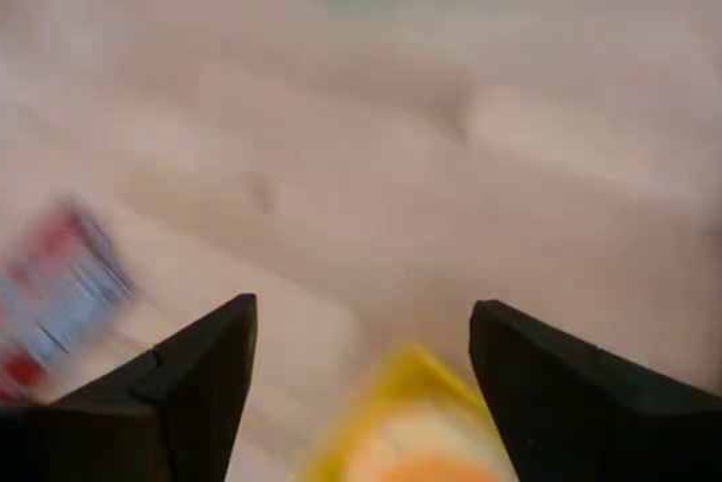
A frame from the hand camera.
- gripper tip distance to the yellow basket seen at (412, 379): 20.4 centimeters.
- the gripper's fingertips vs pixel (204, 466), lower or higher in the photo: Higher.
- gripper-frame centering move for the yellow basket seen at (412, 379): 4.8 centimeters right, then 13.6 centimeters down.
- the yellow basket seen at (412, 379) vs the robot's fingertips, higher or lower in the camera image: Lower.
